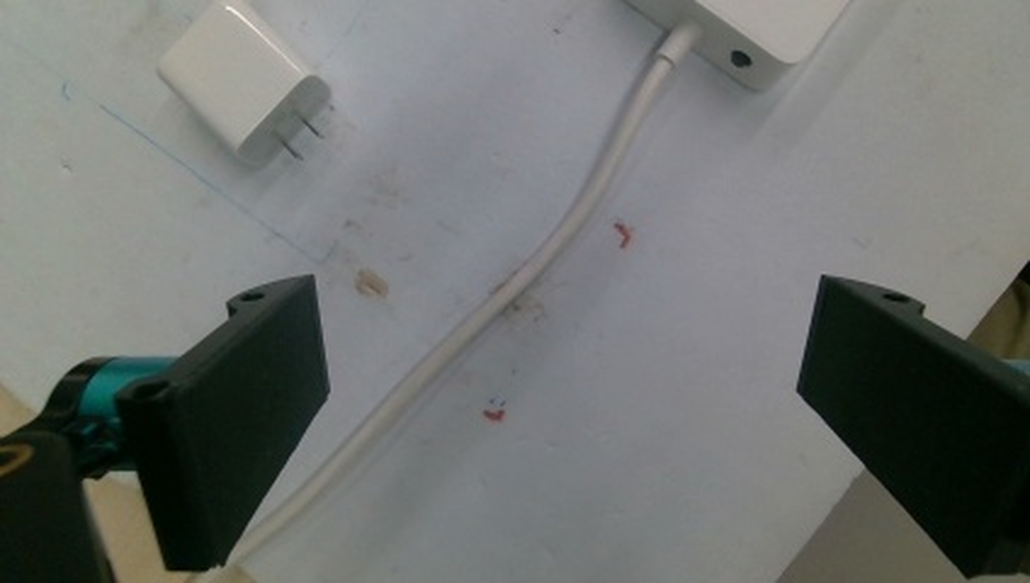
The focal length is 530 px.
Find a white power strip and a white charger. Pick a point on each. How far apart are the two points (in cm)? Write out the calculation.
White power strip: pixel (763, 32), depth ≈ 19.8 cm
White charger: pixel (229, 66), depth ≈ 20.8 cm
Difference across the image ≈ 20.7 cm
Depth difference = 20.8 - 19.8 = 1.0 cm
Straight-line distance = sqrt(difference across the image^2 + depth difference^2) = sqrt(20.7^2 + 1.0^2) = 20.7 cm
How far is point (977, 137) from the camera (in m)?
0.223
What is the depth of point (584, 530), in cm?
23.3
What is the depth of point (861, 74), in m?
0.224
